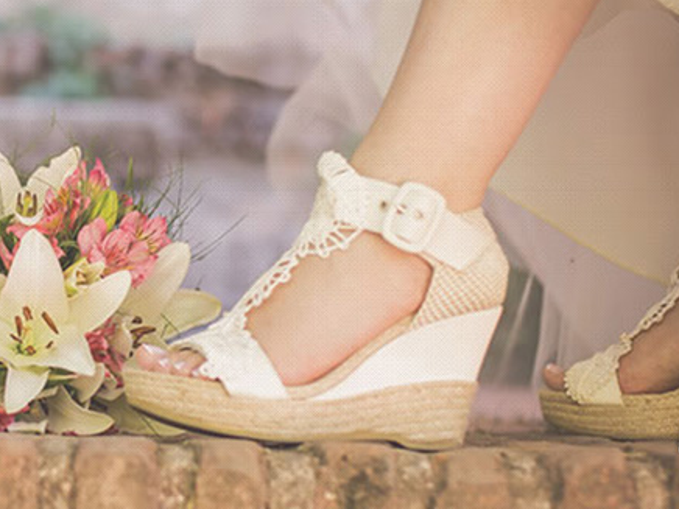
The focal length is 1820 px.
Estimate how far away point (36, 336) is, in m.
1.103
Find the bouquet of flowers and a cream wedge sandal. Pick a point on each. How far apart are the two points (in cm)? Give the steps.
Bouquet of flowers: pixel (17, 296), depth ≈ 110.2 cm
Cream wedge sandal: pixel (385, 368), depth ≈ 106.8 cm
Offset in the image plane ≈ 22.1 cm
Depth offset = 110.2 - 106.8 = 3.4 cm
Straight-line distance = sqrt(offset in the image plane^2 + depth offset^2) = sqrt(22.1^2 + 3.4^2) = 22.4 cm
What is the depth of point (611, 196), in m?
1.346
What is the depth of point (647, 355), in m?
1.214
